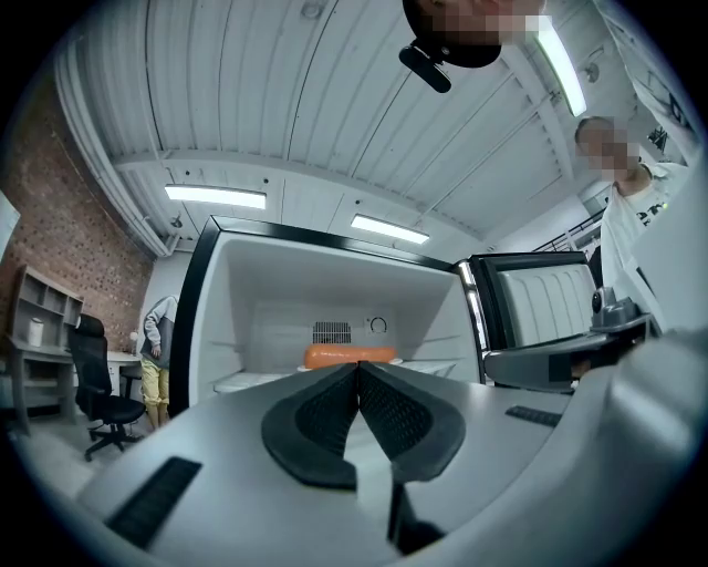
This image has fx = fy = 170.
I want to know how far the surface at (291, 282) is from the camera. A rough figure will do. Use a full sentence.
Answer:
Relative to the camera, the surface at (291, 282) sits at a depth of 10 inches.
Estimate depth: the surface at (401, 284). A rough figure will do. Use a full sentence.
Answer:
The camera is separated from the surface at (401, 284) by 11 inches.
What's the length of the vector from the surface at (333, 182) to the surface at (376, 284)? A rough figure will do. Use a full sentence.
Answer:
The Euclidean distance from the surface at (333, 182) to the surface at (376, 284) measures 68 inches.
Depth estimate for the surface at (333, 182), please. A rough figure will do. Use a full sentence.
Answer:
The distance between the lens and the surface at (333, 182) is 64 inches.
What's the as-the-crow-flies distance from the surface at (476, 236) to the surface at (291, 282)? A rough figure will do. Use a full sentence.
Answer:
The Euclidean distance from the surface at (476, 236) to the surface at (291, 282) measures 143 inches.
